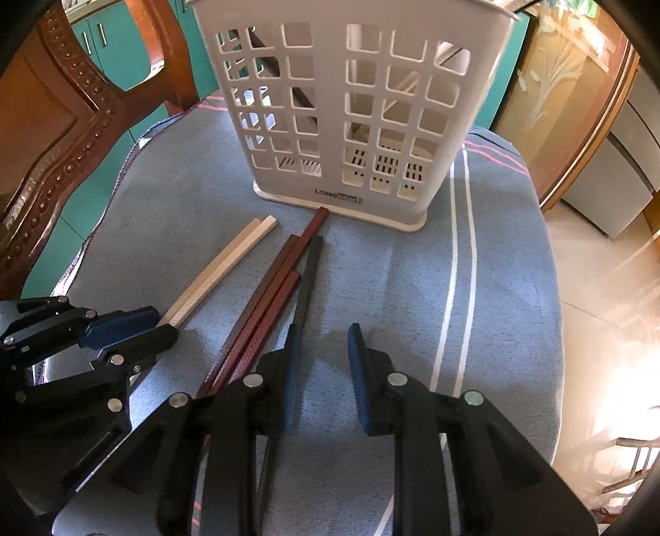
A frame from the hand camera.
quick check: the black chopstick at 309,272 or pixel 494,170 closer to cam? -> the black chopstick at 309,272
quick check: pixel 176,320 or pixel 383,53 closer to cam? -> pixel 383,53
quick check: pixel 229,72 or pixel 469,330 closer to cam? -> pixel 229,72
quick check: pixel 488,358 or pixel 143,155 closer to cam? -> pixel 488,358
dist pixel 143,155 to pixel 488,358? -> 314 mm
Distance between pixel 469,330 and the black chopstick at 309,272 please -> 101 mm
